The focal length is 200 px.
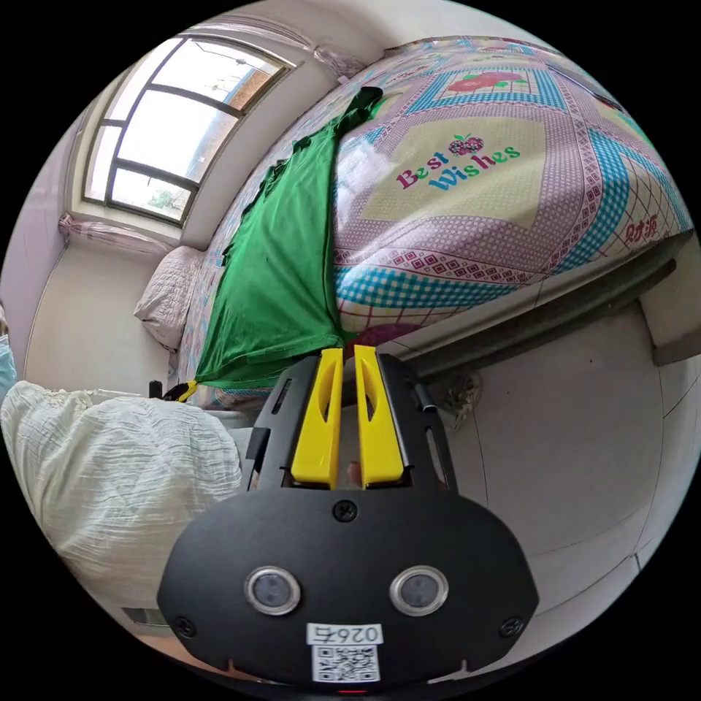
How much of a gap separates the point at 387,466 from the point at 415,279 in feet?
0.512

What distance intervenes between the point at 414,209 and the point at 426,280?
86 millimetres

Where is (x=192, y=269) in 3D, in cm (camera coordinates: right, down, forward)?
(-179.6, -94.1, 178.2)

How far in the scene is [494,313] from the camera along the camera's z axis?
0.768 ft

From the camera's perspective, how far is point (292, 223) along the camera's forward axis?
1.041ft

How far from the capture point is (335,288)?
0.737ft

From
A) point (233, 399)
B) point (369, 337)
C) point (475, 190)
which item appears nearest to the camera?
point (475, 190)

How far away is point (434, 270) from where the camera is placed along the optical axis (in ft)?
0.525

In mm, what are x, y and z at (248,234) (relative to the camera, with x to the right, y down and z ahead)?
(-328, -375, 538)

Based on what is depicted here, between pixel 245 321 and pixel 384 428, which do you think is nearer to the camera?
pixel 384 428

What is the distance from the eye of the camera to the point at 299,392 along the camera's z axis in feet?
0.285

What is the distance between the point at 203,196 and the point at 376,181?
2.394 meters

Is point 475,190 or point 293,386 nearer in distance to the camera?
point 293,386

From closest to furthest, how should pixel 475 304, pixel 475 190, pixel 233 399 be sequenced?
pixel 475 190
pixel 475 304
pixel 233 399

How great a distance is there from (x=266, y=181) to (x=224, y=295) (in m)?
0.503

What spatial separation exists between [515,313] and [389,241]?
0.207 metres

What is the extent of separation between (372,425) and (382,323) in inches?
6.03

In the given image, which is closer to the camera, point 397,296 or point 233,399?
point 397,296

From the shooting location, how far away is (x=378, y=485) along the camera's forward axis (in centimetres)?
5.9

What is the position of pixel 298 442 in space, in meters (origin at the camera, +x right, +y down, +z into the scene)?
(-0.020, 0.032, 0.069)

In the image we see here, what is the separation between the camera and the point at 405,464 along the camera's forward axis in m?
0.061

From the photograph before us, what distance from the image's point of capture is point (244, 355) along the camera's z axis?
13.84 inches

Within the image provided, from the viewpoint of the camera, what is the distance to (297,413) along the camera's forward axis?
0.078m
